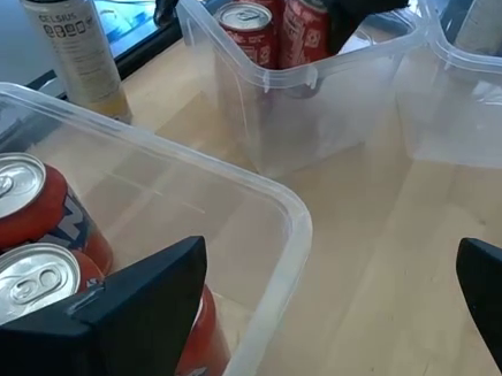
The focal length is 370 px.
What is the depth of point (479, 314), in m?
0.094
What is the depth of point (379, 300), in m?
0.330
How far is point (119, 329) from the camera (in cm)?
6.5
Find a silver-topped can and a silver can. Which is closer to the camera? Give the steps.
Silver-topped can: at (42, 273), depth ~ 19.9 cm
Silver can: at (56, 1), depth ~ 31.1 cm
Comparison: 19.9 < 31.1
Closer: silver-topped can
